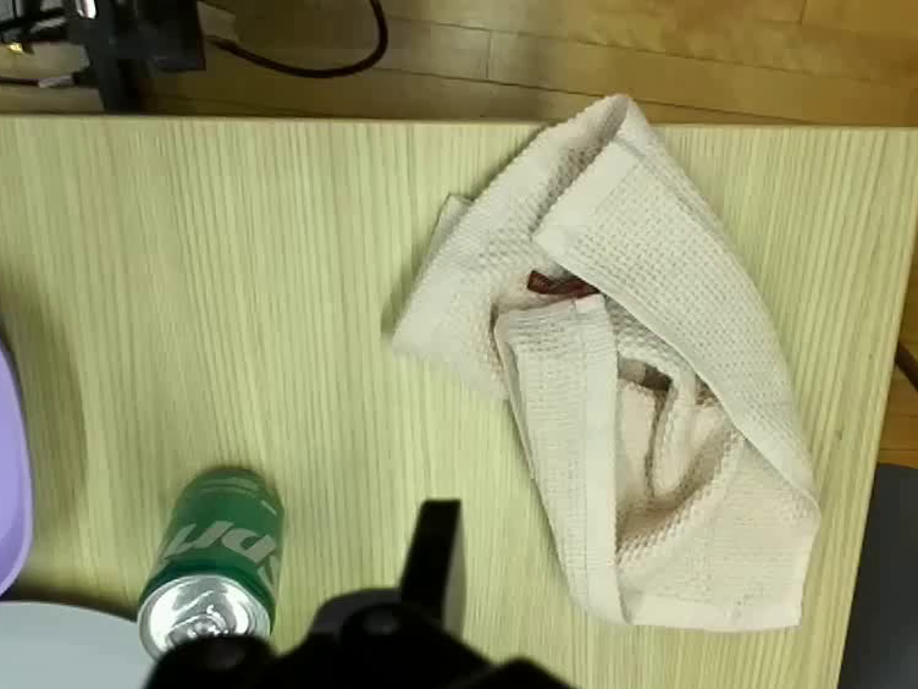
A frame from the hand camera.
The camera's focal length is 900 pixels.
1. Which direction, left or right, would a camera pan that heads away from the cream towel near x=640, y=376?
left
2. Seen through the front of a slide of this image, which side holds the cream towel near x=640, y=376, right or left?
right
